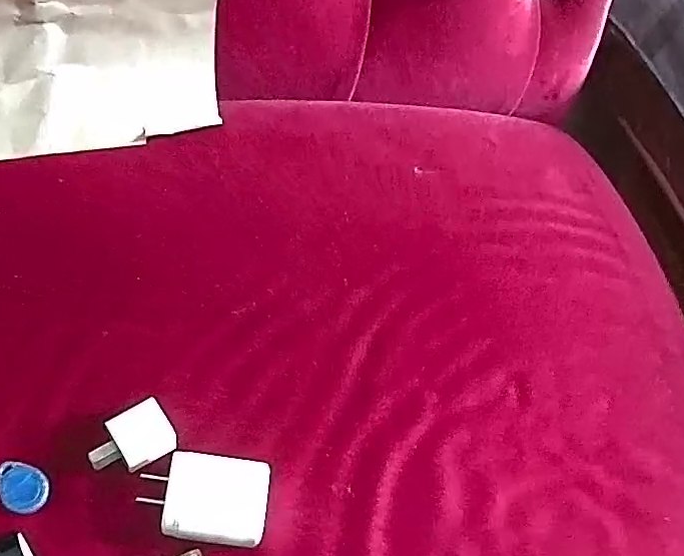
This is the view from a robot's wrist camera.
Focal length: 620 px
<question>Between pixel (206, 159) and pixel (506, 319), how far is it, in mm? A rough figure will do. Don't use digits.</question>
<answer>Two hundred forty-three millimetres.</answer>
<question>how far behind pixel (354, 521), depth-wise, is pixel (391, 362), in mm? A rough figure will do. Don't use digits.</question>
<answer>Sixty-five millimetres.</answer>
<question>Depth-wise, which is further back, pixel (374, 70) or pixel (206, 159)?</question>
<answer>Pixel (374, 70).</answer>
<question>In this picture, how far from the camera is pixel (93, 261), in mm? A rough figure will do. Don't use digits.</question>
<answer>Three hundred seventy millimetres.</answer>
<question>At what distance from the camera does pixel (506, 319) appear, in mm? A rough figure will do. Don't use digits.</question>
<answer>Four hundred twenty-nine millimetres.</answer>
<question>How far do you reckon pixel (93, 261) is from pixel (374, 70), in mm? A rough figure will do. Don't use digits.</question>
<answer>Three hundred thirteen millimetres.</answer>
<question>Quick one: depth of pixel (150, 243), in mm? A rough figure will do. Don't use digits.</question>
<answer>Three hundred eighty-nine millimetres.</answer>
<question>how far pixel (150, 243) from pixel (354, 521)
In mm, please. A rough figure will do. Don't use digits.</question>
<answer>Two hundred sixteen millimetres.</answer>
